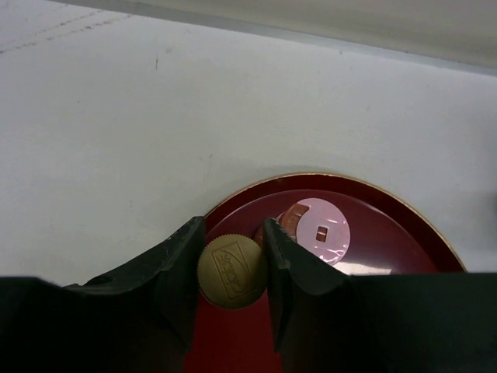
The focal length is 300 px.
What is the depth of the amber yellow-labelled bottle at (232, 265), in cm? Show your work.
True size ~ 2.8 cm
Edge pixels: (232, 234), (232, 309)
Size in the image = 309 - 234 = 75 px
Depth = focal length * true size / size in the image = 300 * 2.8 / 75 = 11.2 cm
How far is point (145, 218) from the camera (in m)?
0.300
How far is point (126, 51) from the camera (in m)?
0.355
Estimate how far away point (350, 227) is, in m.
0.312
